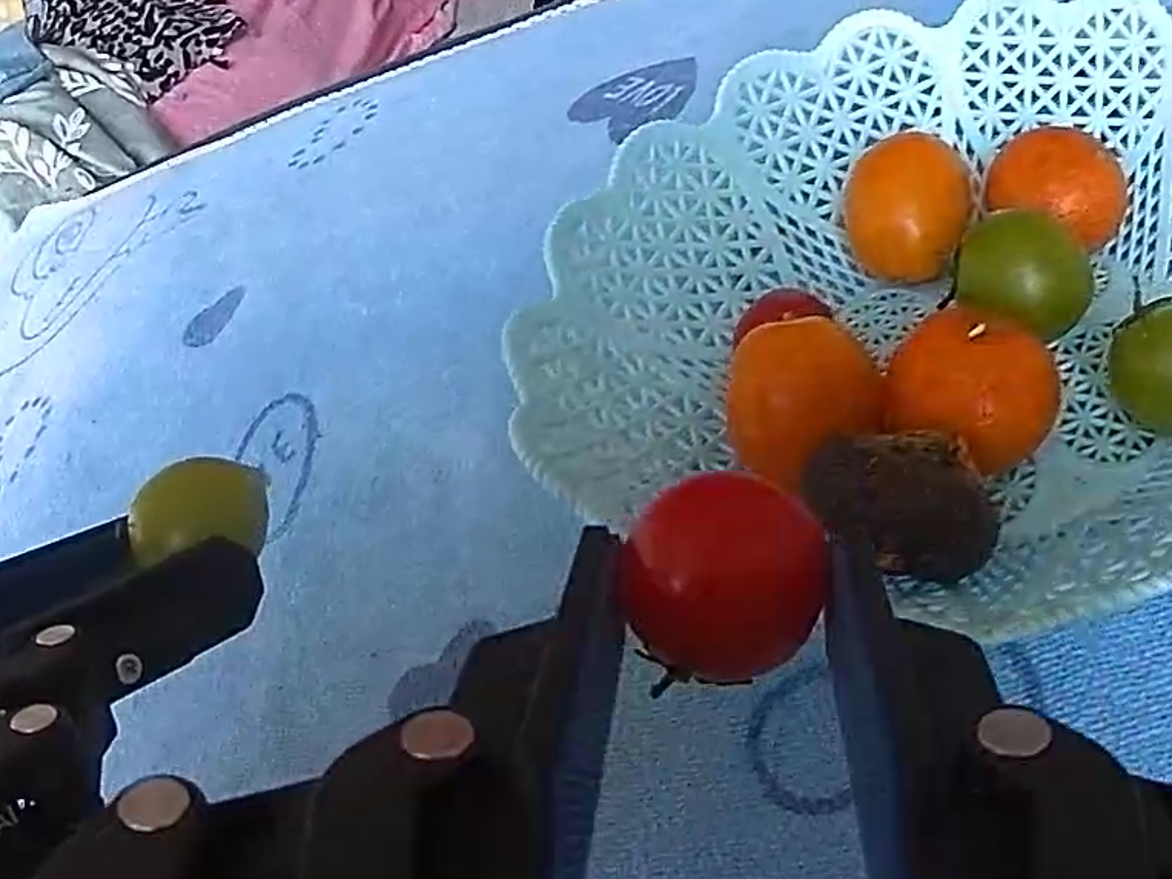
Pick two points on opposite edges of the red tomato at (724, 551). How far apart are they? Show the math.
Actual span: about 2.7 cm
Edge pixels: (724, 472), (724, 681)
Apparent span = 681 - 472 = 209 px
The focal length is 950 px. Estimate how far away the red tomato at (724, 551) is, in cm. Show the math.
Depth = focal length * actual span / apparent span = 950 * 2.7 / 209 = 12.3 cm
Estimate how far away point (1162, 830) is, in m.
0.069
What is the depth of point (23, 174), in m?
0.932
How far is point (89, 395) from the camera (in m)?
0.373
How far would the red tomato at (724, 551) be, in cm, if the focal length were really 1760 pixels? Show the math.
Depth = focal length * actual span / apparent span = 1760 * 2.7 / 209 = 22.7 cm
